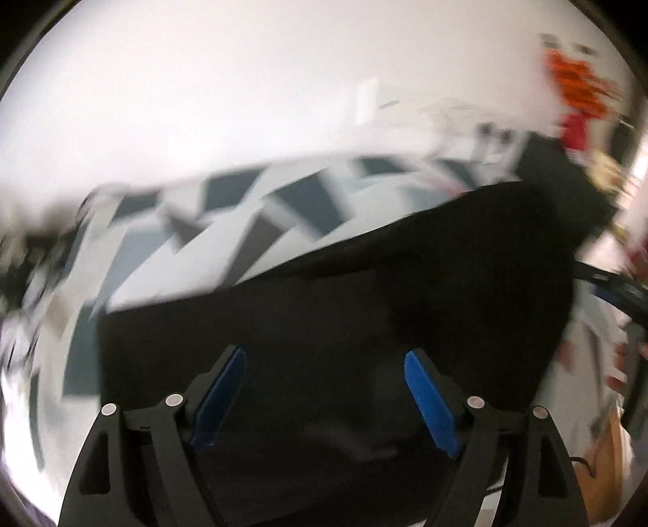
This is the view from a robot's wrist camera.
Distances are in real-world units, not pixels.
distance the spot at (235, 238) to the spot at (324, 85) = 25.4 centimetres
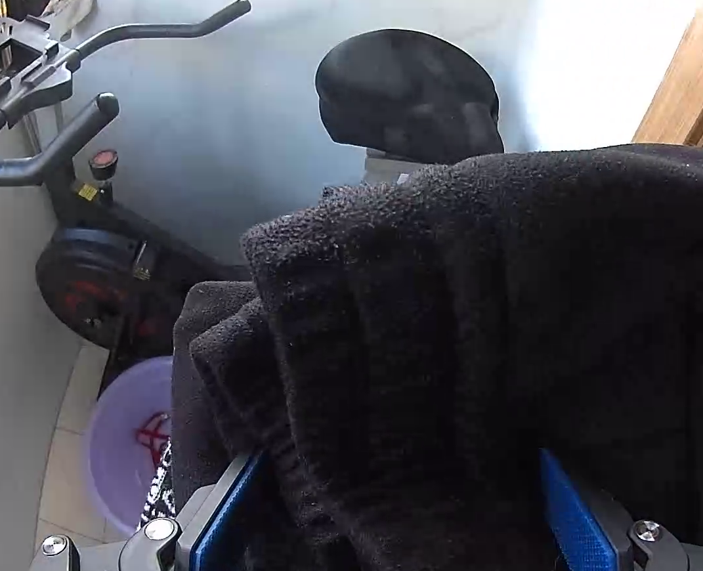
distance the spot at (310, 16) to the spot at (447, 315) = 77.7 centimetres
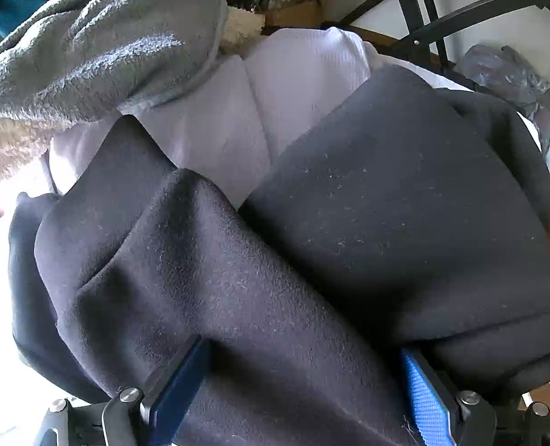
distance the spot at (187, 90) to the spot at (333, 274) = 16.0 centimetres
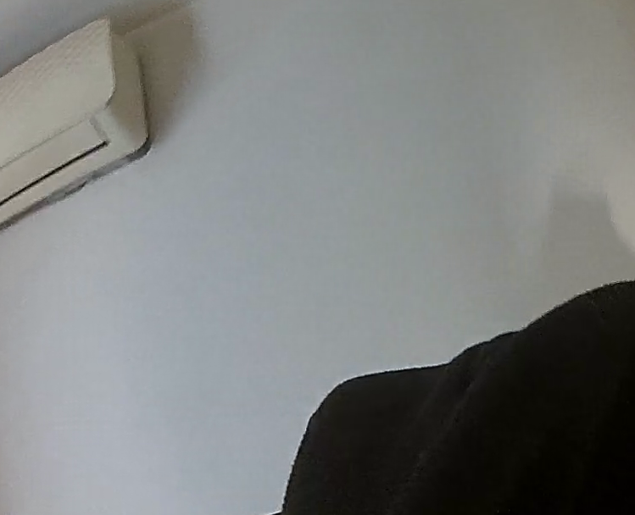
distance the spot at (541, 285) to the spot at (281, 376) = 45.1 centimetres
